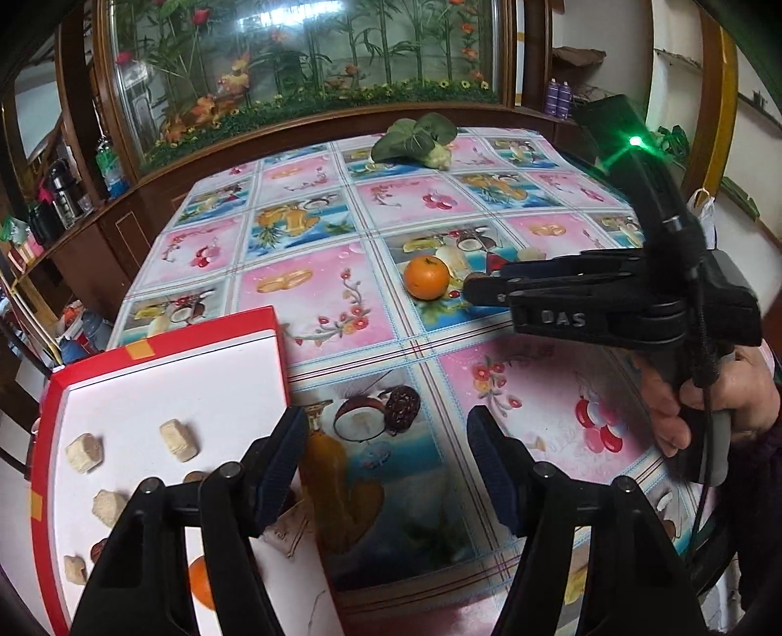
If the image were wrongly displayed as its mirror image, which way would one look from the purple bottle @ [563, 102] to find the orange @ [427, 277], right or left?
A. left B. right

B

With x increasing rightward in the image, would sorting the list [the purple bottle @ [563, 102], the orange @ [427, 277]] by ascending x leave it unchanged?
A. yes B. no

B

